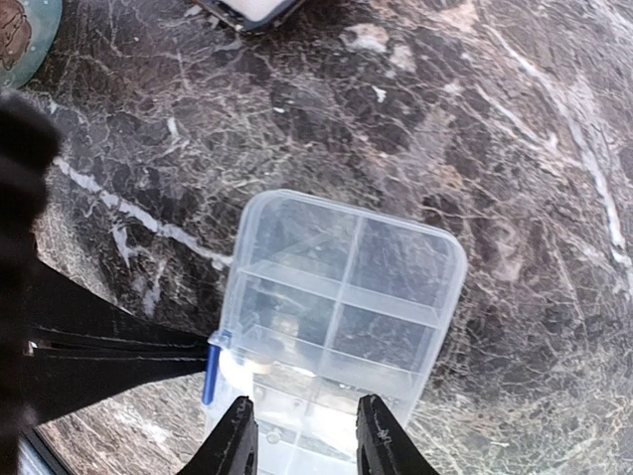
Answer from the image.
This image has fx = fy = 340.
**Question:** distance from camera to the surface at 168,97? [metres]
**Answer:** 0.123 metres from the camera.

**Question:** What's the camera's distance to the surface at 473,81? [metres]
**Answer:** 0.099 metres from the camera.

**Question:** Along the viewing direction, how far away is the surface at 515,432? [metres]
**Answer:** It's roughly 0.105 metres from the lens.

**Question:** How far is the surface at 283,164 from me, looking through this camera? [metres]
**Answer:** I'd estimate 0.116 metres.

